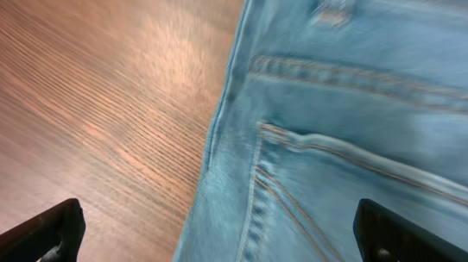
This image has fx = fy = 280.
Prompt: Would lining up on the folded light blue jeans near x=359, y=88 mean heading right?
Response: yes

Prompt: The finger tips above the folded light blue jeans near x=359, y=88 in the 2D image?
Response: no

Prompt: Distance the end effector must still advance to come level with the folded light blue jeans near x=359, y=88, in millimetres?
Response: 98

